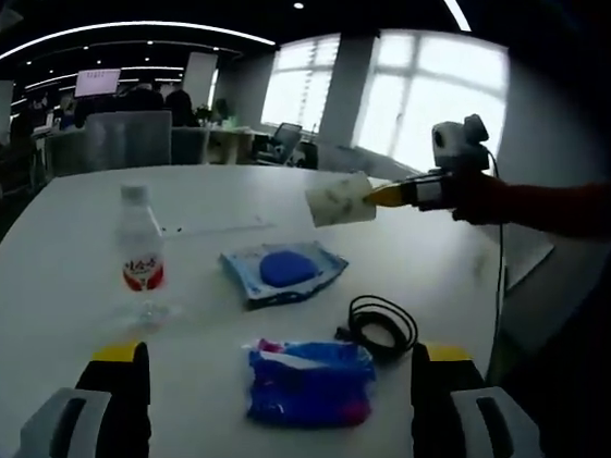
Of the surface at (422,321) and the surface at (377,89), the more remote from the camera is the surface at (377,89).
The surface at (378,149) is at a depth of 2743 mm.
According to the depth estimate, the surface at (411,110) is 2272 mm from the camera.
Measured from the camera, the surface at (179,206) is 538 mm away.
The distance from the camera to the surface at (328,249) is 498 mm.
